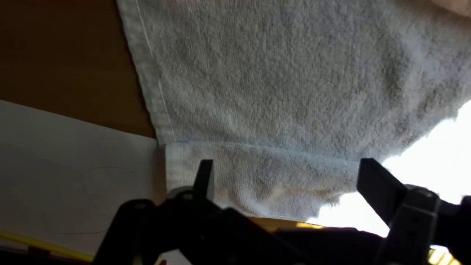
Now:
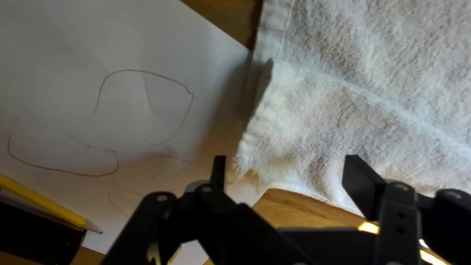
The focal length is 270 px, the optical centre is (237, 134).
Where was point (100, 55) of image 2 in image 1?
[72, 166]
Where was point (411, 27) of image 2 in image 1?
[250, 98]
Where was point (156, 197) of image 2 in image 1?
on the gripper
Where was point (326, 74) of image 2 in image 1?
[207, 141]
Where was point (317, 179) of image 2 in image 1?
[238, 203]
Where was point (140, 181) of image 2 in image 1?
hidden
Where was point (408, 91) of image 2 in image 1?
[272, 133]
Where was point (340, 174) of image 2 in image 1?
[255, 196]
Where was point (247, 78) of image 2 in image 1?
[161, 155]
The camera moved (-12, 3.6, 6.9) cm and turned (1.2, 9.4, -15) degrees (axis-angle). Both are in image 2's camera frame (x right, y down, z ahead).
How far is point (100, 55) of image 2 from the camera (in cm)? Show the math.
Match in image 1: (72, 166)
Lens distortion: small
Corrected for the turn = (72, 166) rotated by (-1.2, -9.4, 15) degrees = (0, 120)
Shift in x = 0 - 100 = -100 px
Pixels from centre = 0 - 237 = -237 px
Depth = (focal length * move right - pixels from centre * move ahead) / shift = (270 * (-12) - (-237) * 6.9) / (-100) = (-3240 - (-1635.3)) / (-100) = -1604.7 / (-100) = 16.0 cm
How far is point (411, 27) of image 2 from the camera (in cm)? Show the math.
Match in image 1: (250, 98)
Lens distortion: small
Corrected for the turn = (250, 98) rotated by (-1.2, -9.4, 15) degrees = (214, 102)
Shift in x = 214 - 411 = -197 px
Pixels from centre = 214 - 237 = -23 px
Depth = (focal length * move right - pixels from centre * move ahead) / shift = (270 * (-12) - (-23) * 6.9) / (-197) = (-3240 - (-158.7)) / (-197) = -3081.3 / (-197) = 15.6 cm
